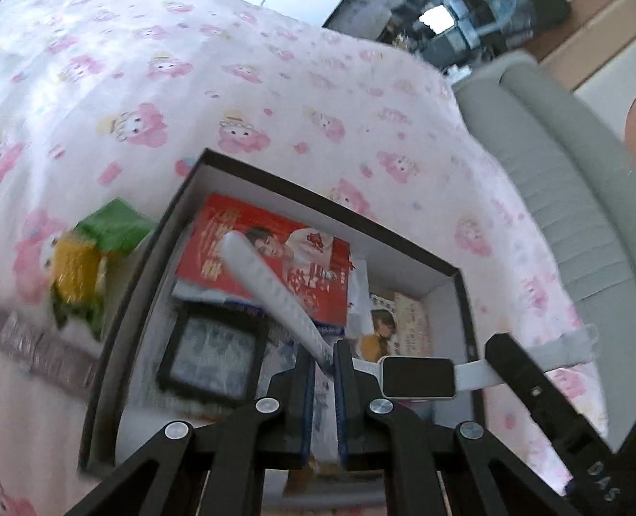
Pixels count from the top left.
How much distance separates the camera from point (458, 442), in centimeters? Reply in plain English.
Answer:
5.9 cm, roughly.
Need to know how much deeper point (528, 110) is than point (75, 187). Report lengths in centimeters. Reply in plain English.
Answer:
It's 53.9 cm farther away.
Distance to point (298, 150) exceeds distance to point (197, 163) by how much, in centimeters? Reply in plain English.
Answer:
22.2 cm, approximately.
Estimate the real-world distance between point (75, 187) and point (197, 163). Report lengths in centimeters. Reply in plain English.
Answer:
~15.1 cm
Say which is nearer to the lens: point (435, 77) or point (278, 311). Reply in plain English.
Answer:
That would be point (278, 311).
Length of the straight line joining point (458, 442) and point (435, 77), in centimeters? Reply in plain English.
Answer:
112.1 cm or so.
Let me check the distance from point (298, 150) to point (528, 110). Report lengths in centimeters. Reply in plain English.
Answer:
Looks like 92.5 cm.
